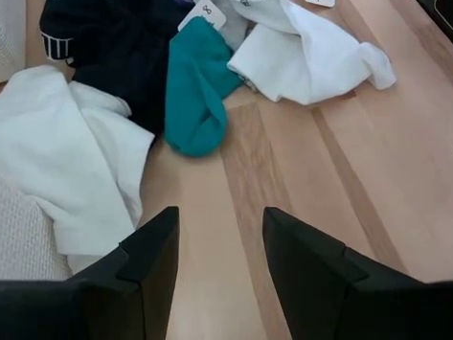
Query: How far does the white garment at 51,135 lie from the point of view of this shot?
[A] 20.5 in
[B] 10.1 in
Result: B
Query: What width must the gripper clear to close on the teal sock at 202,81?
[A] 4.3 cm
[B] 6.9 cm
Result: B
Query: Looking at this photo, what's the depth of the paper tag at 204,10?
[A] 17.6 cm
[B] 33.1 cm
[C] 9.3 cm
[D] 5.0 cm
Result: B
